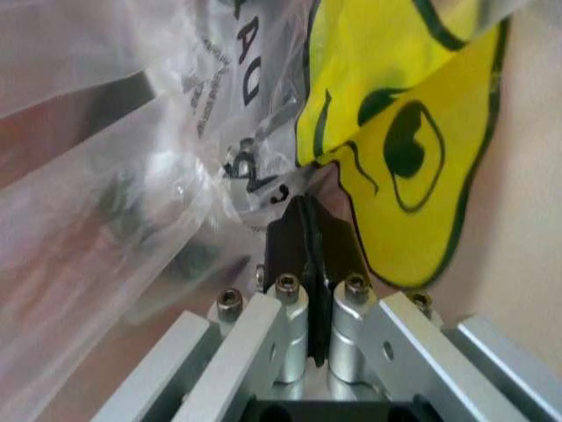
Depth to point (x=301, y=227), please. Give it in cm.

11.5

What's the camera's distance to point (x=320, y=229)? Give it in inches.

4.5

